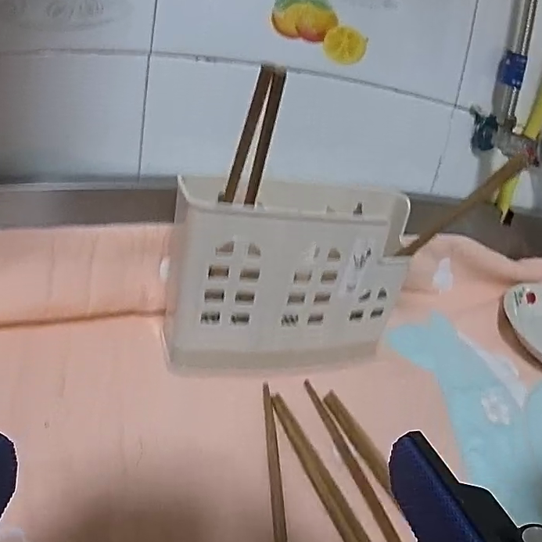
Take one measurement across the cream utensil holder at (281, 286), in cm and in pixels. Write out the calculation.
Actual span ≈ 14.8 cm
Edge pixels: (282, 367), (294, 182)
Span in the image = √((294 − 282)² + (367 − 182)²) = 185 px
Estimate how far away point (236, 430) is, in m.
0.331
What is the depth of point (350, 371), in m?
0.402
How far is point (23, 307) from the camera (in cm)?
38.3
